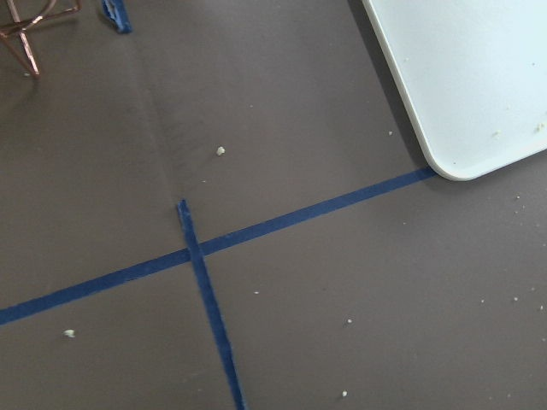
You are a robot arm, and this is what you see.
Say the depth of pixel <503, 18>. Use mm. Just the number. 389
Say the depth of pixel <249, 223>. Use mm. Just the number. 302
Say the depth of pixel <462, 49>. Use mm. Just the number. 371
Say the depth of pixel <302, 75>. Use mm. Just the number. 331
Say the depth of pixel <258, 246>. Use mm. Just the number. 301
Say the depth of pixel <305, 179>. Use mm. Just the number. 318
